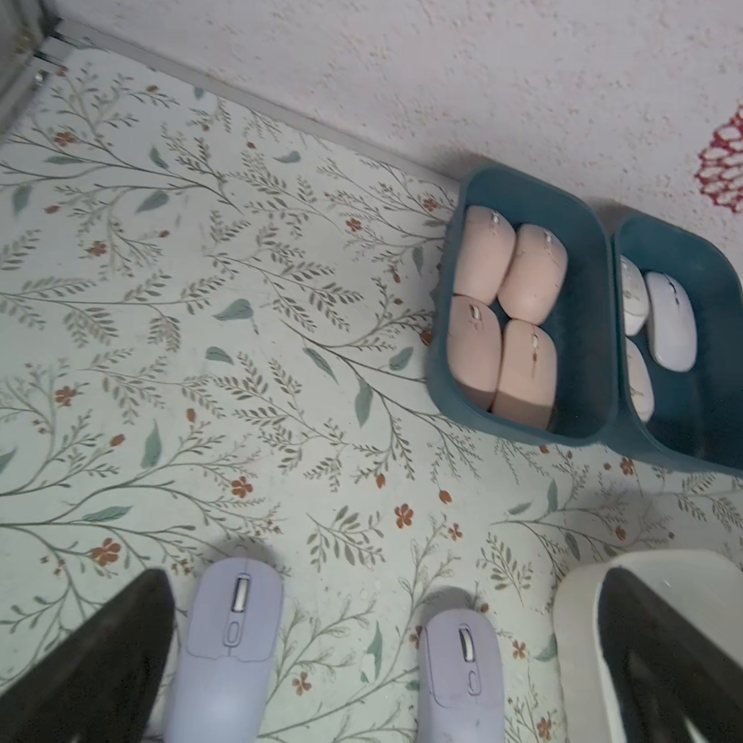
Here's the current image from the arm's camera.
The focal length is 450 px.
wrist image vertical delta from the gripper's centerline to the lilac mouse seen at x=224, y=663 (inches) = 7.6 down
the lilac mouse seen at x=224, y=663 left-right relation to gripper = left
